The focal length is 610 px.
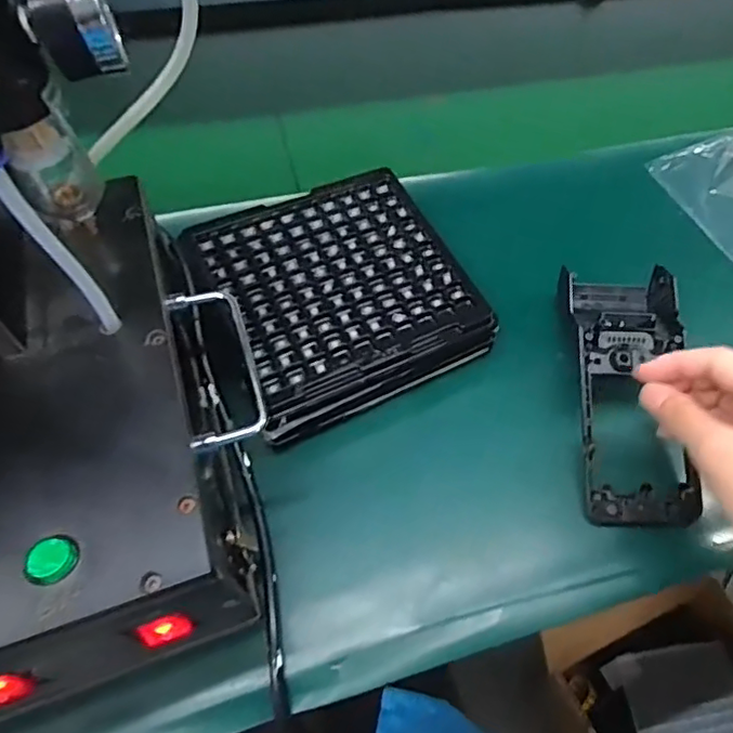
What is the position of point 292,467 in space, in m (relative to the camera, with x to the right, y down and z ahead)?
(-0.042, 0.062, 0.390)

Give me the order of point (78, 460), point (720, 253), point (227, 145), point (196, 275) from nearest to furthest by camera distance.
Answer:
point (78, 460), point (196, 275), point (720, 253), point (227, 145)

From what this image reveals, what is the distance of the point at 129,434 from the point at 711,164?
51.6cm

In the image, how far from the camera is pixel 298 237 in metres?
0.43

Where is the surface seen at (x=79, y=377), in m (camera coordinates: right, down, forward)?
(-0.128, 0.004, 0.303)

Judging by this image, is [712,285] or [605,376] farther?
[712,285]

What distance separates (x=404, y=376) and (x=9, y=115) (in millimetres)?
239

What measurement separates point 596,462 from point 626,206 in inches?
9.69

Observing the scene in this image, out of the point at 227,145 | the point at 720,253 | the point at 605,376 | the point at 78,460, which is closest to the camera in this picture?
the point at 78,460

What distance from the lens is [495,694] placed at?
691 millimetres

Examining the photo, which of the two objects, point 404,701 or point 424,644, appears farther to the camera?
point 404,701

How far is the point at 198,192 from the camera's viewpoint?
487 mm

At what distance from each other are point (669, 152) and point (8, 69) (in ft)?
1.64

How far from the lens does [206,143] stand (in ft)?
1.73

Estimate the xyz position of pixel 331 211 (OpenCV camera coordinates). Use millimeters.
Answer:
(-22, -113, 447)

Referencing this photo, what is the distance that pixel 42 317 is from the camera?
317mm

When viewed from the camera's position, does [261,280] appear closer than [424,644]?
No

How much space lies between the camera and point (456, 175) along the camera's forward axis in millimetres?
480

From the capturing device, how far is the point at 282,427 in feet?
1.21

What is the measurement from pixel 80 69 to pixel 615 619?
82.6cm

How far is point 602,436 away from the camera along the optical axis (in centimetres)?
36.0

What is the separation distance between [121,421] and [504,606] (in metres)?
0.22

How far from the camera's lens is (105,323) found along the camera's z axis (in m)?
0.31
